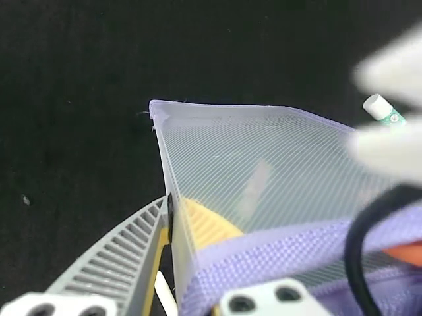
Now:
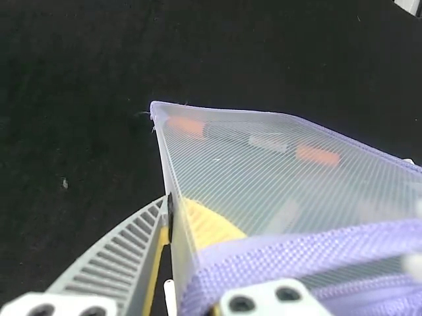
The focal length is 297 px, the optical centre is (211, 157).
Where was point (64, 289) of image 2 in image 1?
on the gripper
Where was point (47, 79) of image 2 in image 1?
out of view
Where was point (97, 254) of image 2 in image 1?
on the gripper
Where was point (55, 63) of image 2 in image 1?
out of view
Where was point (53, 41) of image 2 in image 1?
out of view
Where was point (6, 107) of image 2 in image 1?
out of view
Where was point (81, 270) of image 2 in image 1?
on the gripper
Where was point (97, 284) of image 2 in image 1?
on the gripper
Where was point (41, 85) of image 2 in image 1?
out of view
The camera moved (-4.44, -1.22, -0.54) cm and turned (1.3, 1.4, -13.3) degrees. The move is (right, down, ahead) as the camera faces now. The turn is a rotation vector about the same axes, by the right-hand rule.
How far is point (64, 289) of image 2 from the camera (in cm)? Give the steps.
Match in image 1: it moves with the camera, so can't triangulate
Depth by eye ≈ 8.2 cm
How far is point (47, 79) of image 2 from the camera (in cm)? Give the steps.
Match in image 1: out of view, so can't triangulate
Depth by eye ≈ 25.9 cm
